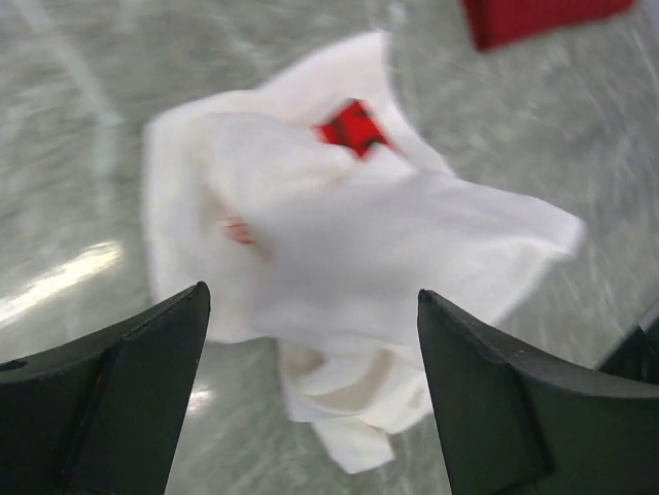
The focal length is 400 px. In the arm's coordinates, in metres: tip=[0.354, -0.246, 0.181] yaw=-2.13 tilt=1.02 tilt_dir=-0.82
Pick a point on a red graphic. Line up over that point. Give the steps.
Red graphic: pixel (353, 129)
Spot straight below the gripper: (255, 293)
Offset right in the image ≈ 0.060 m
Offset up in the image ≈ 0.106 m
Image right, in the arm's axes = (cos(yaw), sin(yaw)) = (cos(-2.13), sin(-2.13)) = (-0.531, -0.848)
Image up, in the arm's axes = (-sin(yaw), cos(yaw)) = (0.848, -0.531)
Move = offset right * image right + offset up * image up = 0.060 * (-0.531, -0.848) + 0.106 * (0.848, -0.531) = (0.058, -0.107) m
New position = tip + move = (0.354, -0.246) + (0.058, -0.107) = (0.412, -0.353) m
Length of the move = sqrt(0.058^2 + (-0.107)^2) = 0.122 m
Already lined up (within 0.02 m)? 0.122 >= 0.02, so no
